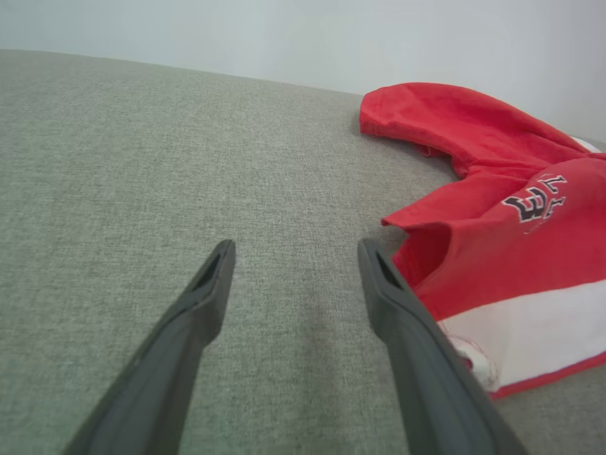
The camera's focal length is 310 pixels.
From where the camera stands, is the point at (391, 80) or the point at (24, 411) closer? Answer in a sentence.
Pretty sure it's the point at (24, 411).
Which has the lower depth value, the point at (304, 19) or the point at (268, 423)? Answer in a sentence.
The point at (268, 423) is in front.
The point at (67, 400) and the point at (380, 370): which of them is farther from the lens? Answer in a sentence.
The farther one is the point at (380, 370).
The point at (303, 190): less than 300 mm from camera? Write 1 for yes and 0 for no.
1
